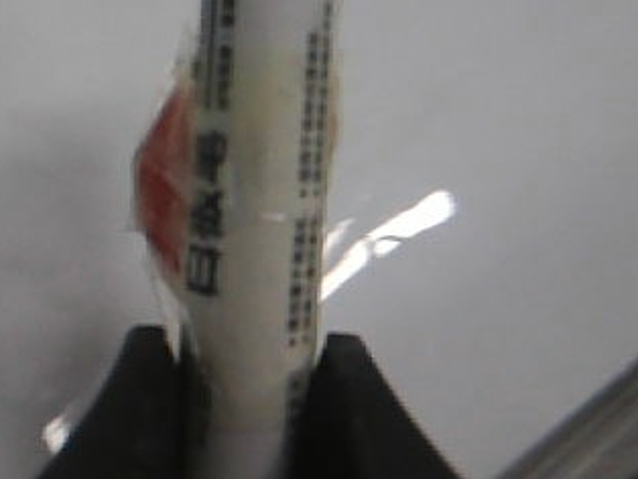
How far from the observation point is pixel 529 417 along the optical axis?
0.22 m

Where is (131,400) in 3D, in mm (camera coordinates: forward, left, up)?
(95, 18, -15)

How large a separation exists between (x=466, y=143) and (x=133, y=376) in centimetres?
13.9

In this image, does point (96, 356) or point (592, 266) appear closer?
point (96, 356)

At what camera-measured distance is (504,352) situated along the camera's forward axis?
219mm

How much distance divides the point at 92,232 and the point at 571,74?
13.6cm

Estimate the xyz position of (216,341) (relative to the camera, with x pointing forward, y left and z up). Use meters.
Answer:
(0.099, 0.010, -0.010)

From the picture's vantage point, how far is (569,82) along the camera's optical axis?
0.820ft

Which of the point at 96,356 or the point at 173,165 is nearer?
the point at 173,165

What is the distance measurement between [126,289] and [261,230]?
79 mm

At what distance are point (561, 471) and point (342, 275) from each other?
0.208ft

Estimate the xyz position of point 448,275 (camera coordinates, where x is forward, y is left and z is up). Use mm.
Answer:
(214, -27, -7)

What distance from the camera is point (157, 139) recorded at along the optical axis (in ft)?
0.38

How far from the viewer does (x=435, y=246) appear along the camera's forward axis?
21.4cm

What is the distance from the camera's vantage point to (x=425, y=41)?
0.22 meters

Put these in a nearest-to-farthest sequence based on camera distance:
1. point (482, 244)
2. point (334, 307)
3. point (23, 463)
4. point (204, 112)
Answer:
point (204, 112) < point (23, 463) < point (334, 307) < point (482, 244)

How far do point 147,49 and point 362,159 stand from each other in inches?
2.02

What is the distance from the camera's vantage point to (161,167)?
11.3 centimetres

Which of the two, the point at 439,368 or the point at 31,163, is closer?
the point at 31,163

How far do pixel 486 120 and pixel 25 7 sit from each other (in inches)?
4.31

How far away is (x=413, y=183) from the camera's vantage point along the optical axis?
0.21 metres

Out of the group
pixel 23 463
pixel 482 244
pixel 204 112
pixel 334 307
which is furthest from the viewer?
pixel 482 244

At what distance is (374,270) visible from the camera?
0.20 m
